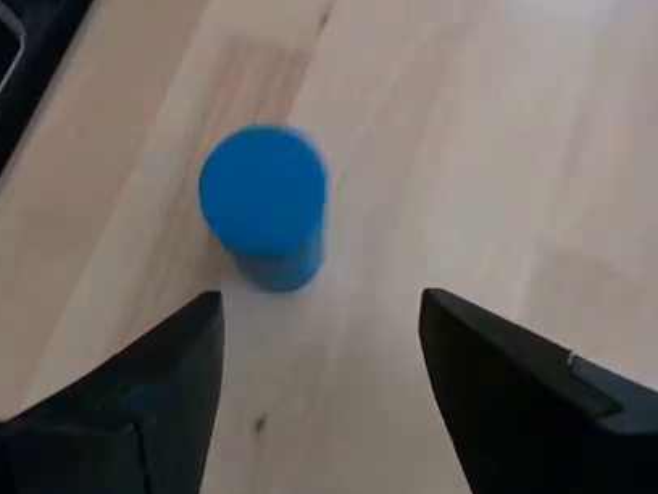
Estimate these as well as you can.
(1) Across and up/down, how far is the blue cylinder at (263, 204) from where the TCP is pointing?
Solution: left: 1.3 centimeters, up: 2.0 centimeters
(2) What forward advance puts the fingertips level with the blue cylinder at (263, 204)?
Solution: 2.0 centimeters
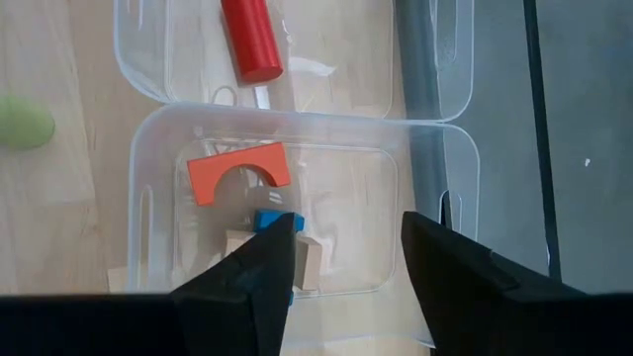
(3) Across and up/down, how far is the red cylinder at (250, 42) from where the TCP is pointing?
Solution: left: 5.4 centimeters, up: 6.6 centimeters
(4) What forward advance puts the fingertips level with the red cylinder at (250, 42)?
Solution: 13.3 centimeters
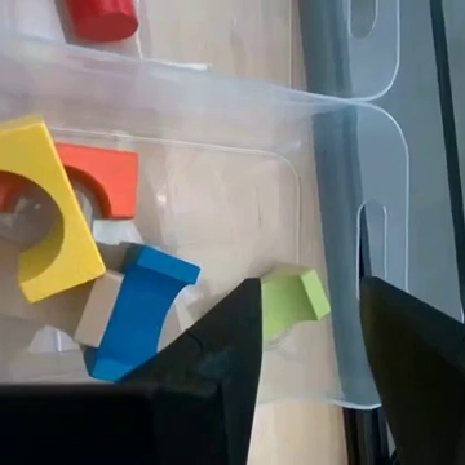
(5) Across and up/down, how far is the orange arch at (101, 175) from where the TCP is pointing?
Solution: left: 8.2 centimeters, up: 1.6 centimeters
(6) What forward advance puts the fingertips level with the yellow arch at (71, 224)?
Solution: 4.8 centimeters
